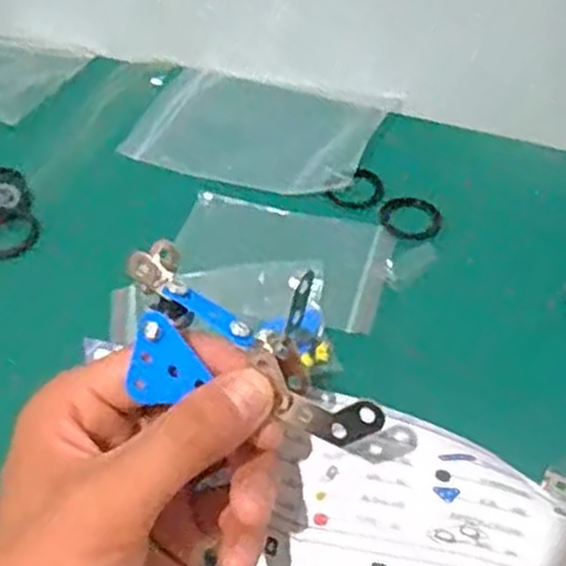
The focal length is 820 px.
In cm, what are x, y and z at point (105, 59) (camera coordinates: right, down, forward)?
(-14.2, -17.9, 65.3)

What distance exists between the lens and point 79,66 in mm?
643

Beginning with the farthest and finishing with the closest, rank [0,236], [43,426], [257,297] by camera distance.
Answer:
[0,236], [257,297], [43,426]

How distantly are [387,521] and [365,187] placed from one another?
294 millimetres

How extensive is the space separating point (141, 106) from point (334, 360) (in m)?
0.271

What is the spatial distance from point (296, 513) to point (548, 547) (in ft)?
0.266

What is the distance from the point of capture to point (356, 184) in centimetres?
52.9

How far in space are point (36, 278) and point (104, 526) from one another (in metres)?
0.284

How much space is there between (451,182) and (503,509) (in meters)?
0.304

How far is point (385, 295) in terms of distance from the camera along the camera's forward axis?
1.528 ft

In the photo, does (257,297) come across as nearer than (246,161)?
Yes

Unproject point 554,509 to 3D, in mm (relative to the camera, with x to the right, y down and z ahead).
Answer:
(83, 69, 252)

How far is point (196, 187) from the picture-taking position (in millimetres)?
535

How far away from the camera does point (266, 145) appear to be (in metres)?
0.559

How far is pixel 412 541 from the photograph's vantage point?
27.0 centimetres

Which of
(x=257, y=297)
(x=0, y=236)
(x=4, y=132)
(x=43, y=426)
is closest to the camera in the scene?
(x=43, y=426)

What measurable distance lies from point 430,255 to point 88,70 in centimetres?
32.1

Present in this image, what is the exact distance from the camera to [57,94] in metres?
0.617

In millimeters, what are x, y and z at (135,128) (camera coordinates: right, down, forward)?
(-104, -109, 578)

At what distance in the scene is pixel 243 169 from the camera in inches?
21.58

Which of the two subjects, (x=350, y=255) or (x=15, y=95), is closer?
(x=350, y=255)

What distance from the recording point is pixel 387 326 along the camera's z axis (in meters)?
0.453

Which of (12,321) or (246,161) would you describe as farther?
(246,161)
